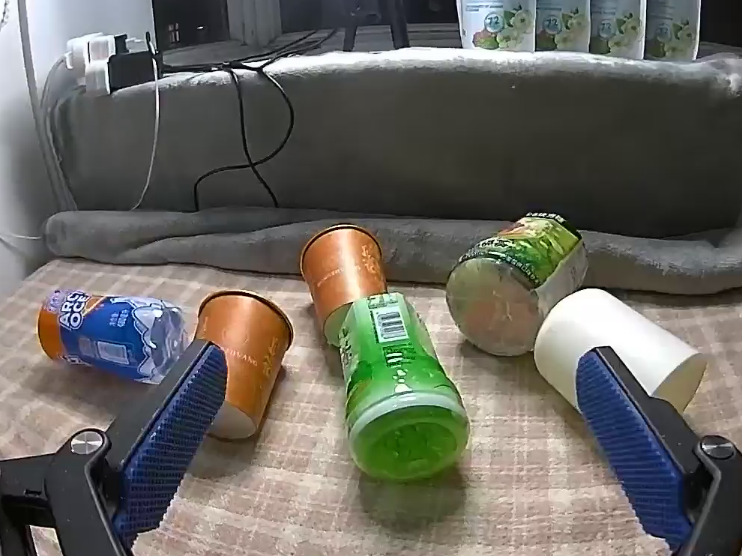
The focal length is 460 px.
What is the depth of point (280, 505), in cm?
21.8
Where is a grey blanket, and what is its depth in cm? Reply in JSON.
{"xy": [238, 239], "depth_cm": 44.8}
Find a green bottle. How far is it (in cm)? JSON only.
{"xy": [405, 415], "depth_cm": 21.2}
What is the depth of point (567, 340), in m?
0.258
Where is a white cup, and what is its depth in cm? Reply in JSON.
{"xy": [588, 321], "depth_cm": 25.6}
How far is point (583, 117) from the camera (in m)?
0.380
